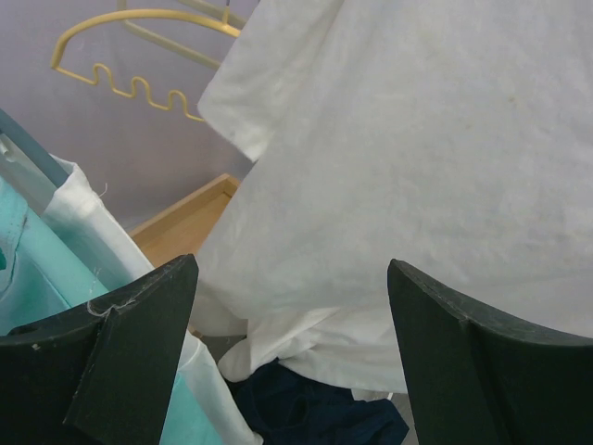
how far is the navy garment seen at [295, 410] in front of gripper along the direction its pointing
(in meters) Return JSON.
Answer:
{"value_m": 0.018}
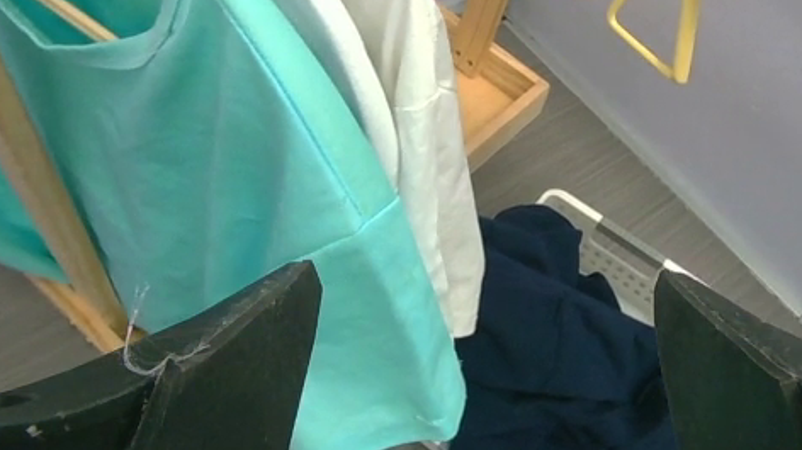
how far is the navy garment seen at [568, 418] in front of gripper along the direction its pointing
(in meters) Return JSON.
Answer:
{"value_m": 0.117}
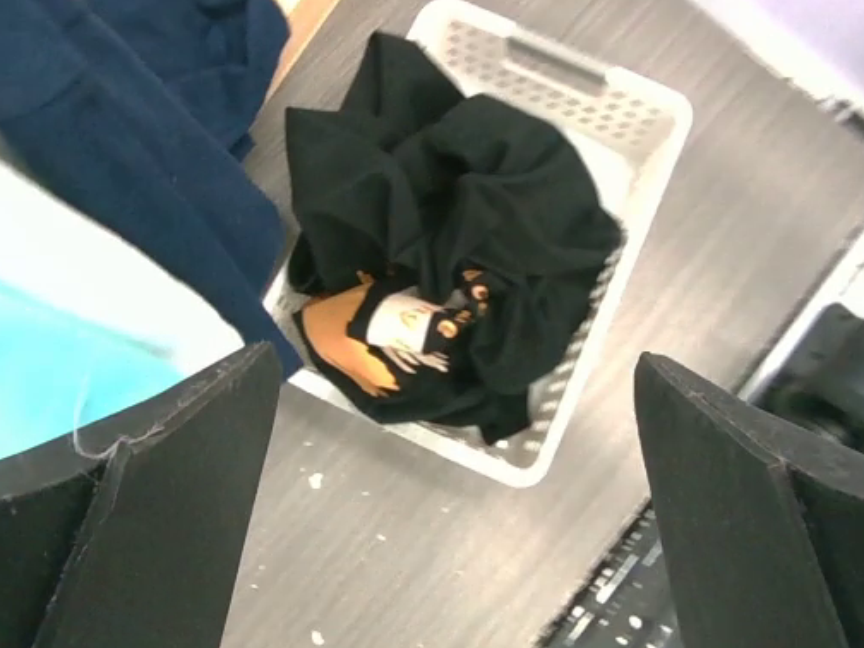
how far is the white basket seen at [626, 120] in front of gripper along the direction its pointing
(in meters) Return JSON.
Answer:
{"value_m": 0.345}
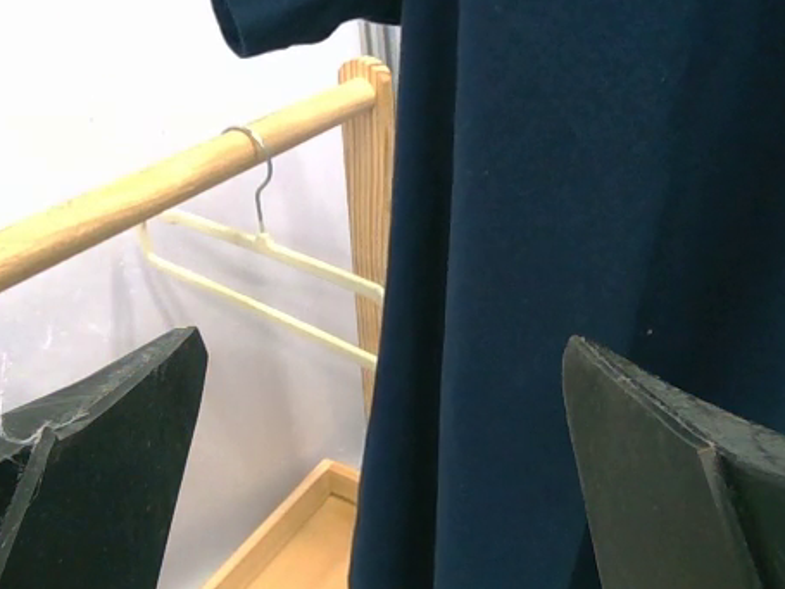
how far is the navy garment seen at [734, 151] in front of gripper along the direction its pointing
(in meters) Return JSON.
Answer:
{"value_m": 0.068}
